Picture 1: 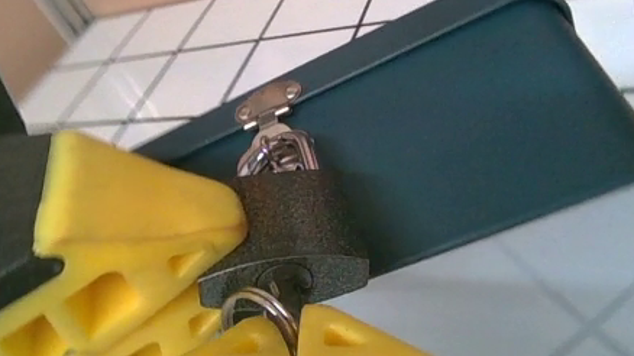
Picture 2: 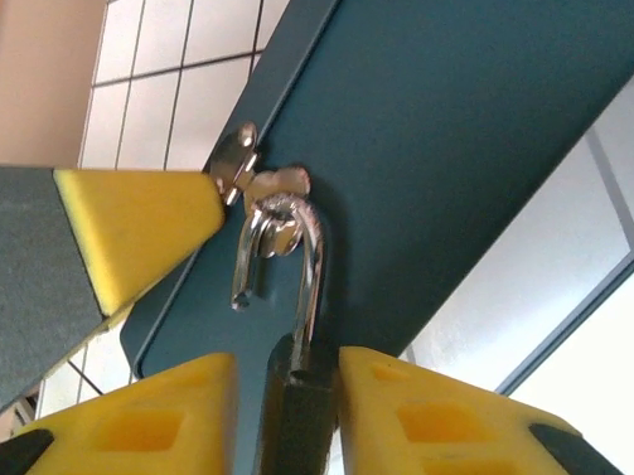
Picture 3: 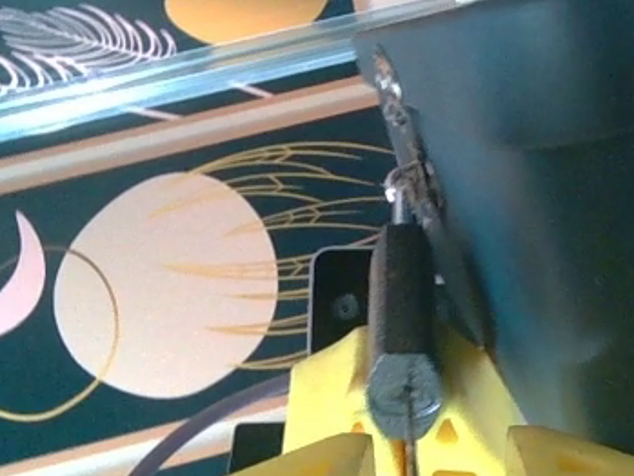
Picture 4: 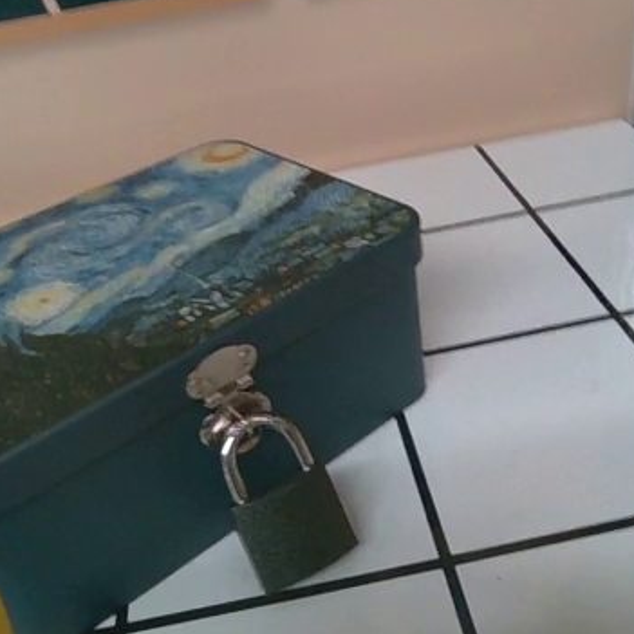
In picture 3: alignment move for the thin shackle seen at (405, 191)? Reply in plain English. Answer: Slide 0.6 centimetres to the left and 0.9 centimetres up.
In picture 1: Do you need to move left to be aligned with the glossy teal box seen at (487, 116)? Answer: No.
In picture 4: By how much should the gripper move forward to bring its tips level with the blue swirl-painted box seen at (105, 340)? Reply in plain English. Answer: 11.2 centimetres from the fingertips.
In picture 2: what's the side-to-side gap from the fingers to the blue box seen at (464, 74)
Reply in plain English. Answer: About 3.3 centimetres to the right.
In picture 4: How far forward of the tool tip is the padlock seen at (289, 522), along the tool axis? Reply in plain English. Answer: Close to 9.6 centimetres.
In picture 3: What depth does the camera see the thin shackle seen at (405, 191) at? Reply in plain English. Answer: Roughly 14.7 centimetres from the viewpoint.
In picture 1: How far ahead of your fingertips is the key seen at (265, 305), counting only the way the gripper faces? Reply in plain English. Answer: Roughly 0.6 centimetres.
